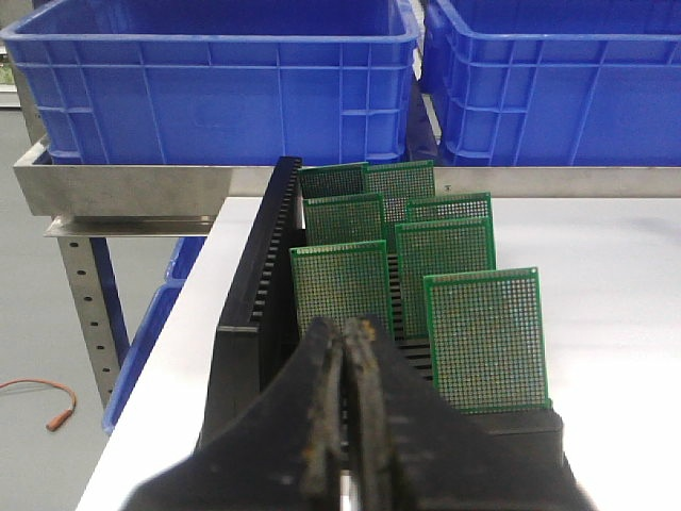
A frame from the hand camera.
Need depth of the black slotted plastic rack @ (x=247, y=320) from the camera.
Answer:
About 25.7 cm.
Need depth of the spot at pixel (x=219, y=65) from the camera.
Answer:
About 53.7 cm.
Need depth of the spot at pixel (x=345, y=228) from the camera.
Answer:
About 39.1 cm.
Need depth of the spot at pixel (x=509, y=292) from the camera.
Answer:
About 27.9 cm.
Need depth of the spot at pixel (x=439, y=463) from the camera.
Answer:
About 6.3 cm.
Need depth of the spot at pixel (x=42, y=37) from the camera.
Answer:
About 51.3 cm.
